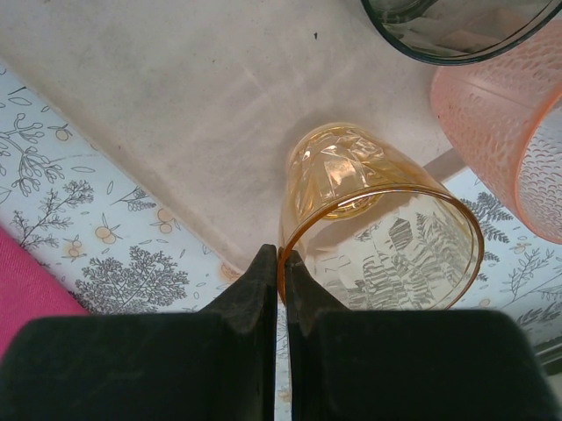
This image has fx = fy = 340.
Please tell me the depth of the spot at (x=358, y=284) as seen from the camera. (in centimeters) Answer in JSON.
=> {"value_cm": 16.9}
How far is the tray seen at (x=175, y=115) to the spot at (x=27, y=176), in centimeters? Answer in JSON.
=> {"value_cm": 10.6}
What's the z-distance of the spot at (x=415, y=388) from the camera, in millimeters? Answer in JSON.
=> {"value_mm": 29}
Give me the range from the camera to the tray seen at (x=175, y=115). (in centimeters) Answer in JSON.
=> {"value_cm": 19.4}
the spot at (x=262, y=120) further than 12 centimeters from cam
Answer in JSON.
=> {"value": true}
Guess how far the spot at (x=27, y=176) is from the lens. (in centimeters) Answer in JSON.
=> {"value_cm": 21.4}
